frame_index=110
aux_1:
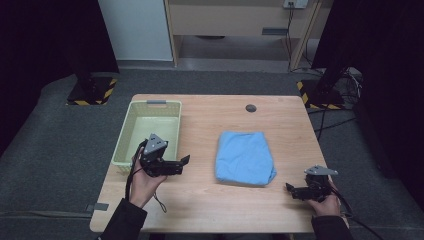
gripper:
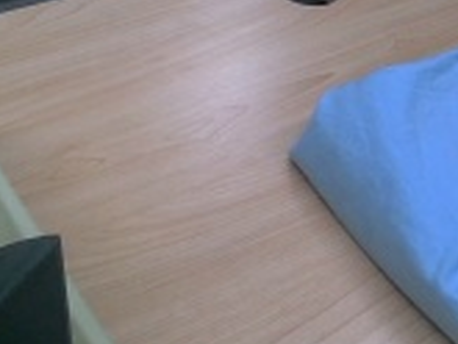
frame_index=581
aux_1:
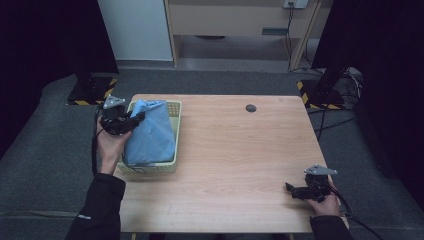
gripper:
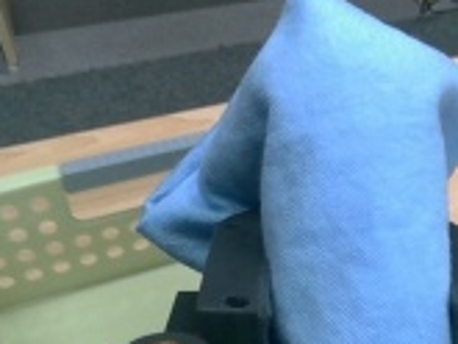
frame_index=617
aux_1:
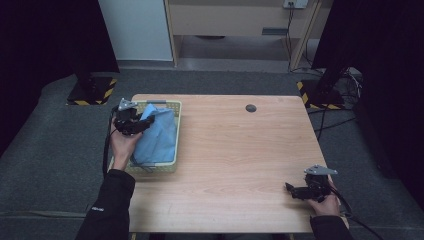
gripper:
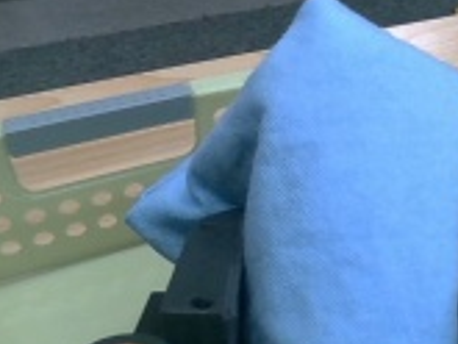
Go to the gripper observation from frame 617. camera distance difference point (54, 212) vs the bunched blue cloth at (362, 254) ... 0.198 meters.
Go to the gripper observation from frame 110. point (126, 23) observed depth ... 0.465 meters.
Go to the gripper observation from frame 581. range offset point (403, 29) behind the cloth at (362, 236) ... 1.625 meters.
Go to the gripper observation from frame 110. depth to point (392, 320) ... 0.276 meters.
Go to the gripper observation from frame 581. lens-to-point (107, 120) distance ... 1.408 meters.
